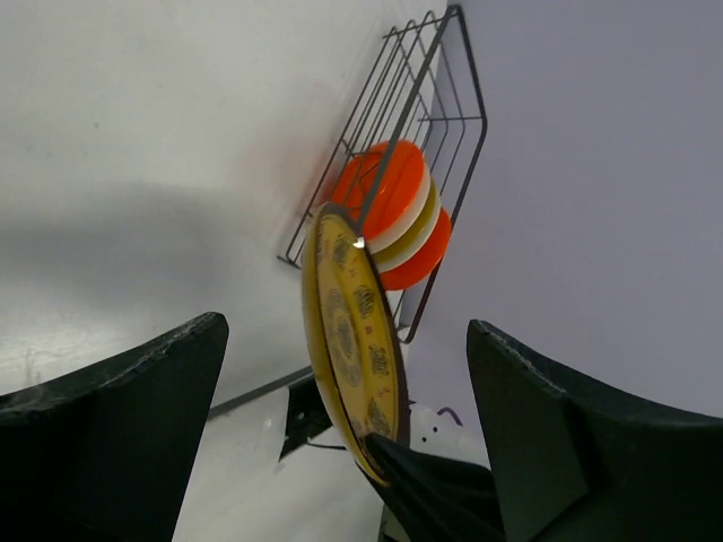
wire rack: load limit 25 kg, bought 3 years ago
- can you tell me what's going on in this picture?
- a robot gripper is near a yellow patterned plate, with a wire rack holding orange, white and yellow dishes on a pale surface behind it.
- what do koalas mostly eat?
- koalas mostly eat eucalyptus leaves.
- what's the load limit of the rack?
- 25 kg
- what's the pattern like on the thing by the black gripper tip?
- a ring of dark ornate motifs
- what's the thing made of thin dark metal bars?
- it's a wire dish rack.
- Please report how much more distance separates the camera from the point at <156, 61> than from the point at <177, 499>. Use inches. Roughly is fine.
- Around 9 inches deeper.
